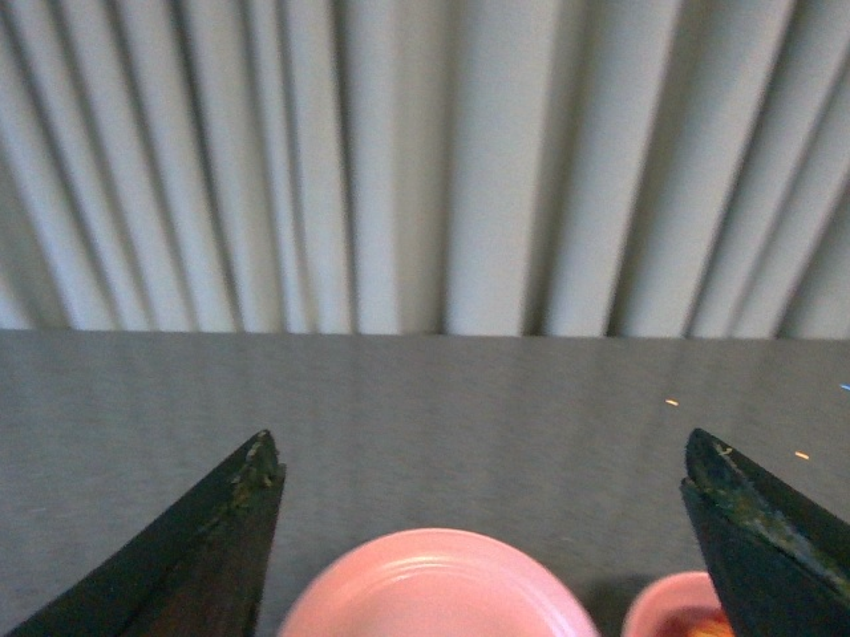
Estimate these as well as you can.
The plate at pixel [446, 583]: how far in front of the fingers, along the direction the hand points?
5.9in
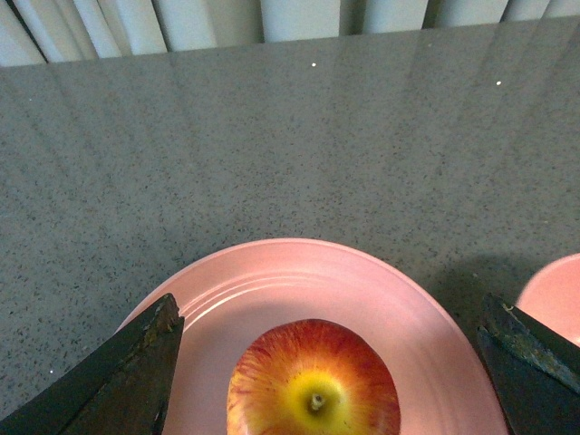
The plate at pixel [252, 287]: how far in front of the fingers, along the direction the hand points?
3.7in
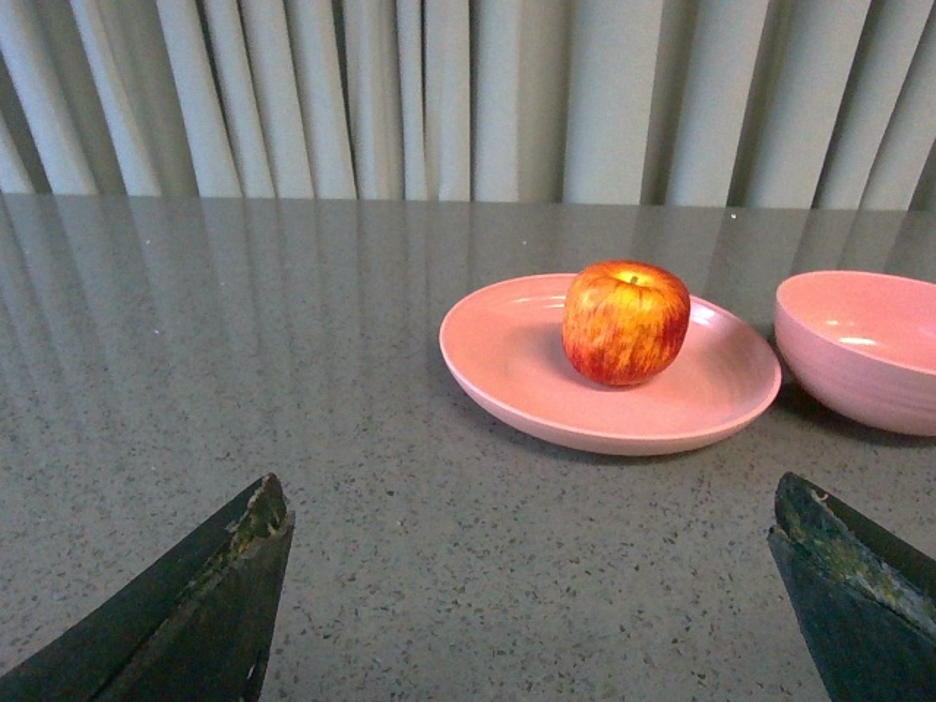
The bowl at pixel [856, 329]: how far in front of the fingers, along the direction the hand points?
10.0in
